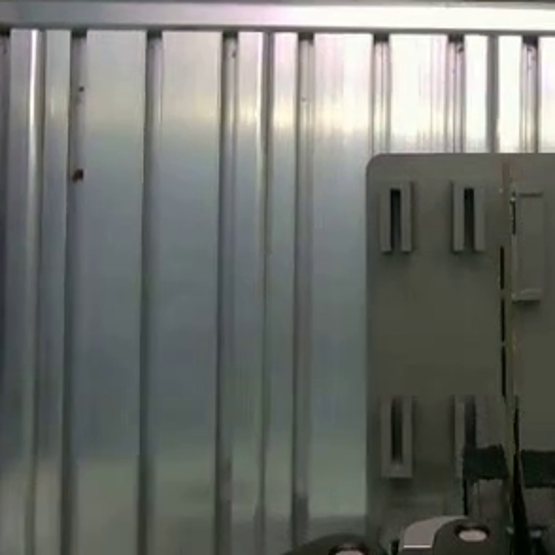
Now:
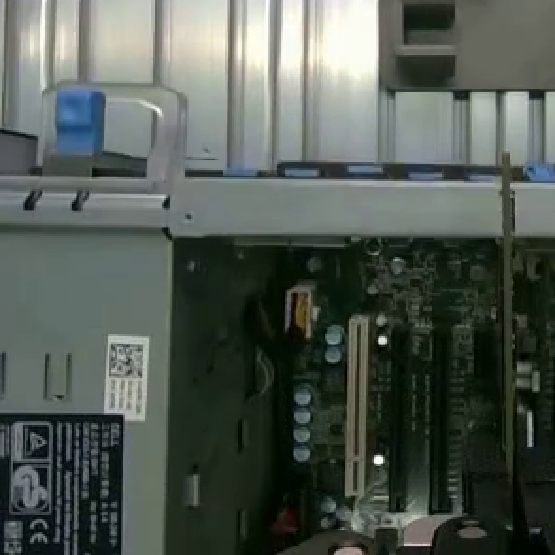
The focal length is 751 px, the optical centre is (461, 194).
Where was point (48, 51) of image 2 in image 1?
[28, 537]
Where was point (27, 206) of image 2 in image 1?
out of view
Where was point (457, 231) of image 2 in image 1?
out of view
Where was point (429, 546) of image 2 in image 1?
on the gripper
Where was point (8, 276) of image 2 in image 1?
out of view
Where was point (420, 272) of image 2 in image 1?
out of view
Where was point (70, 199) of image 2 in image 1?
out of view
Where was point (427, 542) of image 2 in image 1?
on the gripper
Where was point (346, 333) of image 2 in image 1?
out of view
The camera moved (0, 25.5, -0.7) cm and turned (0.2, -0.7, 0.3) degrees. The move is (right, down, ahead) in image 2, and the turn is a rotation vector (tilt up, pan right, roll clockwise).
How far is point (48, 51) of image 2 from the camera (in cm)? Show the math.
In image 1: (28, 537)
Lens distortion: too large to triangulate
Estimated depth: about 39.1 cm
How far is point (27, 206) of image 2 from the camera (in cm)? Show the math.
In image 1: out of view, so can't triangulate
Estimated depth: about 22.2 cm
